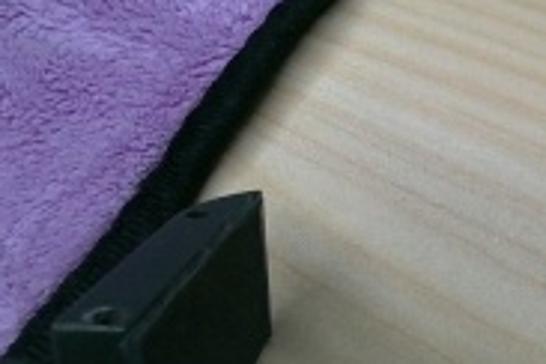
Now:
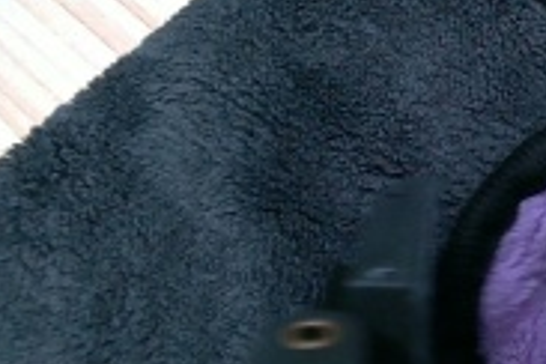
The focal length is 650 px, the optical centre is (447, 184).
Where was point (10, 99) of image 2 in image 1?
out of view
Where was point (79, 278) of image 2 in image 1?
out of view
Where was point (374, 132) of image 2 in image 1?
out of view
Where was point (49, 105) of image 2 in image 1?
out of view
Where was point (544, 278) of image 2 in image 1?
out of view
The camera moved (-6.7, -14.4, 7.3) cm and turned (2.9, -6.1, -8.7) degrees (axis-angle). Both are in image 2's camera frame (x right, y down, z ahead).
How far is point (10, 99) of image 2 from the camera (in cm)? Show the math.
In image 1: out of view, so can't triangulate
Estimated depth ~ 15.0 cm
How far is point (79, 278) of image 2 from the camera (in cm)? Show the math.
In image 1: out of view, so can't triangulate
Estimated depth ~ 9.6 cm
